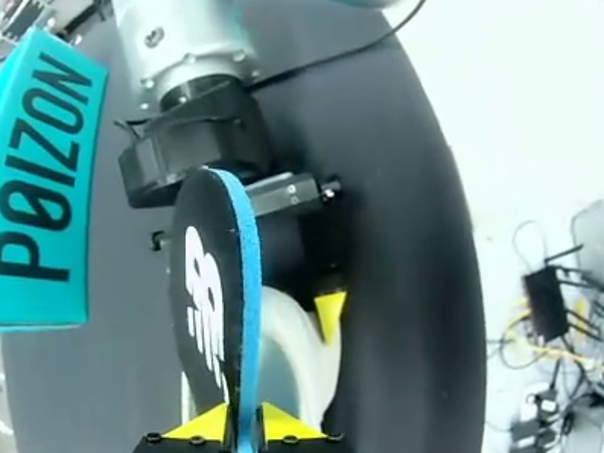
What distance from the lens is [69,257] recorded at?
29.7 centimetres

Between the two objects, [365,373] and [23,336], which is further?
[23,336]

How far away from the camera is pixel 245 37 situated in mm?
198

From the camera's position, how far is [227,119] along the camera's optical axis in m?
0.161

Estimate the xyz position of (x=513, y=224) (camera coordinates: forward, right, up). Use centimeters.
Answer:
(79.4, 62.0, 3.6)

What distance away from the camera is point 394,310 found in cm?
22.3

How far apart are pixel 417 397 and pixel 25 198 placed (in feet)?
1.367

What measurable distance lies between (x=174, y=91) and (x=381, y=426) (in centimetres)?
27.4

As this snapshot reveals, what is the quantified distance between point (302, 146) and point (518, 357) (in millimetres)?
830

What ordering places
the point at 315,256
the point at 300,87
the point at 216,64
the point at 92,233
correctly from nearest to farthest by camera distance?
1. the point at 216,64
2. the point at 315,256
3. the point at 300,87
4. the point at 92,233

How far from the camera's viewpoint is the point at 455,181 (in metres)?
0.235

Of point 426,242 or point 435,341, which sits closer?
point 435,341

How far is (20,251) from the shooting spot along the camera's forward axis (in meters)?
0.234

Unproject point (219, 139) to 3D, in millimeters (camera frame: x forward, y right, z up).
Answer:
(151, -38, 44)

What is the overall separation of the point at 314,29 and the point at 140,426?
1.525 feet

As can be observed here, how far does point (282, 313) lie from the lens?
17.4 cm

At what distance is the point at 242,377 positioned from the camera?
9.4 centimetres

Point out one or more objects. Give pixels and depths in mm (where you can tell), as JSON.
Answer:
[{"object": "shoe", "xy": [291, 351], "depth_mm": 162}, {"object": "thin insole", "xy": [207, 289]}]
